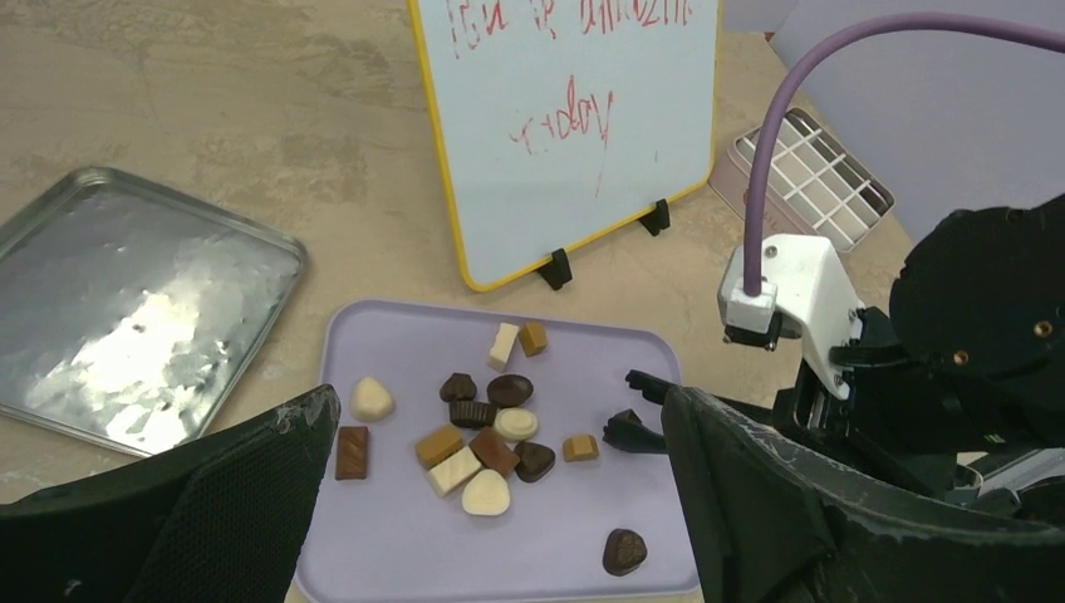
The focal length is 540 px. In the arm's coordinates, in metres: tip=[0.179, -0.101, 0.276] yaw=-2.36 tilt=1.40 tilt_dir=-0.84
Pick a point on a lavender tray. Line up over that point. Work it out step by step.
Lavender tray: at (397, 547)
Where the gripper would land: (409, 543)
Offset right in the picture ≈ -0.008 m
Offset up in the picture ≈ -0.002 m
Picture right, in the arm's axes = (cos(yaw), sin(yaw)) = (cos(-2.36), sin(-2.36)) = (-0.710, -0.704)
Picture up, in the arm's axes = (-sin(yaw), cos(yaw)) = (0.704, -0.710)
Move = offset right * picture right + offset up * picture up = -0.008 * (-0.710, -0.704) + (-0.002) * (0.704, -0.710) = (0.004, 0.007) m
Target = tip + move = (0.179, -0.101) + (0.004, 0.007) = (0.183, -0.094) m
Distance to move = sqrt(0.004^2 + 0.007^2) = 0.008 m
Lined up already (within 0.02 m)? 0.008 < 0.02, so yes
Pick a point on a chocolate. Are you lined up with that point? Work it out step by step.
Chocolate: at (627, 547)
Where the gripper would land: (409, 543)
Offset right in the picture ≈ 0.157 m
Offset up in the picture ≈ 0.003 m
Picture right, in the arm's axes = (cos(yaw), sin(yaw)) = (cos(-2.36), sin(-2.36)) = (-0.710, -0.704)
Picture up, in the arm's axes = (-sin(yaw), cos(yaw)) = (0.704, -0.710)
Move = offset right * picture right + offset up * picture up = 0.157 * (-0.710, -0.704) + 0.003 * (0.704, -0.710) = (-0.109, -0.113) m
Target = tip + move = (0.179, -0.101) + (-0.109, -0.113) = (0.070, -0.214) m
Distance to move = sqrt((-0.109)^2 + (-0.113)^2) = 0.157 m
Lined up (within 0.02 m)? 0.157 >= 0.02, so no
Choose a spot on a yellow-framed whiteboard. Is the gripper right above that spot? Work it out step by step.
Yellow-framed whiteboard: at (570, 81)
Where the gripper would land: (409, 543)
Offset right in the picture ≈ 0.072 m
Offset up in the picture ≈ 0.332 m
Picture right, in the arm's axes = (cos(yaw), sin(yaw)) = (cos(-2.36), sin(-2.36)) = (-0.710, -0.704)
Picture up, in the arm's axes = (-sin(yaw), cos(yaw)) = (0.704, -0.710)
Move = offset right * picture right + offset up * picture up = 0.072 * (-0.710, -0.704) + 0.332 * (0.704, -0.710) = (0.183, -0.286) m
Target = tip + move = (0.179, -0.101) + (0.183, -0.286) = (0.362, -0.387) m
Distance to move = sqrt(0.183^2 + (-0.286)^2) = 0.340 m
Lined up (within 0.02 m)? 0.340 >= 0.02, so no
